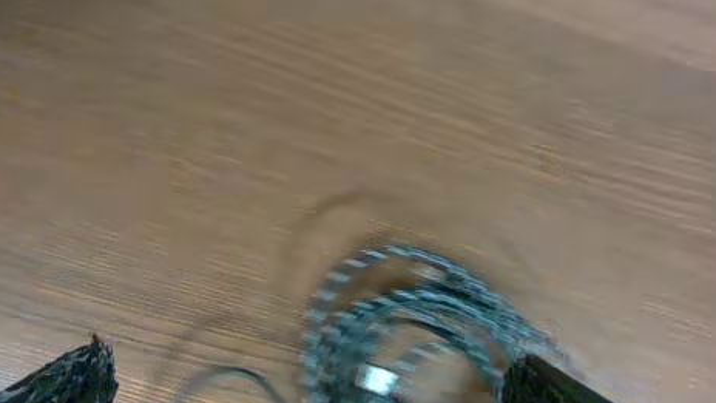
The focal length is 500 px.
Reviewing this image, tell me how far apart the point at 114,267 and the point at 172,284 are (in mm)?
34

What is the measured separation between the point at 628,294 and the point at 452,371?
121mm

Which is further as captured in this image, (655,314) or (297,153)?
(655,314)

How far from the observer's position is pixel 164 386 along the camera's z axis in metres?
0.271

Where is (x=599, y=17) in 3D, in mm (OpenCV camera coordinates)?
(158, -121, 342)

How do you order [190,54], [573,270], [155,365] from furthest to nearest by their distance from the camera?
[573,270], [190,54], [155,365]

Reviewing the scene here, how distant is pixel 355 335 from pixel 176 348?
10.2 centimetres

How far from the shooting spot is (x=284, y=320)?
0.286 m

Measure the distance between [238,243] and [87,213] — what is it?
8.8cm

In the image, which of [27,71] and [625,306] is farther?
[625,306]

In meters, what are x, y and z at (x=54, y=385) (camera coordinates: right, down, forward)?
(-0.046, 0.028, 0.073)

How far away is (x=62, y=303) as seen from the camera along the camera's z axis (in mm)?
267

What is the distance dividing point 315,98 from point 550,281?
0.181m

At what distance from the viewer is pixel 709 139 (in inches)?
13.52

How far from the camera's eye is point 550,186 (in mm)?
322

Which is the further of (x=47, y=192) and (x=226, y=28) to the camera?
(x=226, y=28)

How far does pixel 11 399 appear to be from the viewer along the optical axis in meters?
0.067

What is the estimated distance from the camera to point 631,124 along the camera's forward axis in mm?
336

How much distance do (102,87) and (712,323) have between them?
400 mm

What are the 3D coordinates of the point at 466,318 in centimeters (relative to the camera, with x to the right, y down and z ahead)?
(6.4, 7.0, 30.3)

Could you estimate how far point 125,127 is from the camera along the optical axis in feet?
0.937

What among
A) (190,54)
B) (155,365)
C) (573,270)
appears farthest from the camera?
(573,270)

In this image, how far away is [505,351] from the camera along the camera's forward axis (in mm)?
304
